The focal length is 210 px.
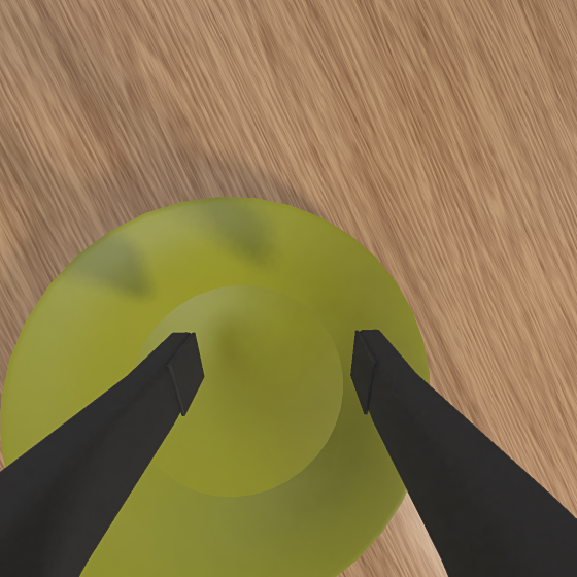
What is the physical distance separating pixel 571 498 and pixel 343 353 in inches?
7.96

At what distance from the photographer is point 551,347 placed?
0.153m

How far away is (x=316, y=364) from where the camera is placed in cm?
12.8

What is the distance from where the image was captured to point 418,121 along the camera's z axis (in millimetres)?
145

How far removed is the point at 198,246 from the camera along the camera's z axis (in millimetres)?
114

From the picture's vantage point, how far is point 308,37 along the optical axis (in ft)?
0.450

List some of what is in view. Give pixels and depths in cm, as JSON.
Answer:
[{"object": "plate", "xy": [262, 399], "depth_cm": 12.4}]

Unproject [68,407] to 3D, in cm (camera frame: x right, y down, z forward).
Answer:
(-10.8, 5.9, 10.5)

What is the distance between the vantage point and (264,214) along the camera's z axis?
0.371 ft

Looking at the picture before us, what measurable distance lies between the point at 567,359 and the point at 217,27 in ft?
1.066

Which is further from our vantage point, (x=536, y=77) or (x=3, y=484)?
(x=536, y=77)

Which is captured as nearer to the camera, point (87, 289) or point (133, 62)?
point (87, 289)

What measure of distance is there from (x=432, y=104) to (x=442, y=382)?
0.190 metres

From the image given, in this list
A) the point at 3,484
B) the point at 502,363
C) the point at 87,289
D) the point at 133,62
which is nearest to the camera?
the point at 3,484

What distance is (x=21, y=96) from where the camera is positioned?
0.117m

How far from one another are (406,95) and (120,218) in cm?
20.0

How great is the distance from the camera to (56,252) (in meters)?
0.117

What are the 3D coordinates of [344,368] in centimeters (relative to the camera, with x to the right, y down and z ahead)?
(3.4, 4.9, 13.0)
